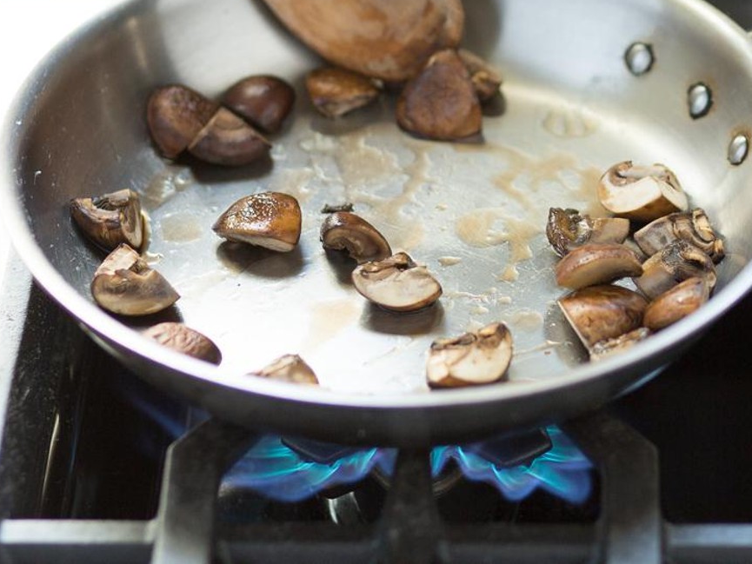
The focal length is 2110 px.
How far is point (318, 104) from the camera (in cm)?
85.5
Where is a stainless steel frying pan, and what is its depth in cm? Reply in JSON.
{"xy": [429, 193], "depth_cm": 81.5}
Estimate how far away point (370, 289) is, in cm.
75.0
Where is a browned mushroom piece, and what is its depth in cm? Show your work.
Location: (642, 191)
Edge pixels: (598, 187), (688, 197)
Apparent size = √((688 − 598)² + (197 − 187)²) = 91 px
Physical size ≈ 3.4 cm
Depth = focal length × physical size ÷ apparent size = 2110 × 3.4 ÷ 91 = 78.8 cm
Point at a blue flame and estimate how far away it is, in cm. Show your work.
Location: (358, 464)
Edge pixels: (230, 471), (590, 471)
Apparent size = 590 − 230 = 360 px
Physical size ≈ 12.3 cm
Depth = focal length × physical size ÷ apparent size = 2110 × 12.3 ÷ 360 = 72.1 cm
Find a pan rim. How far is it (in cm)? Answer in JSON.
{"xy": [402, 401], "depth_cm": 65.9}
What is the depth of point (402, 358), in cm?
74.2
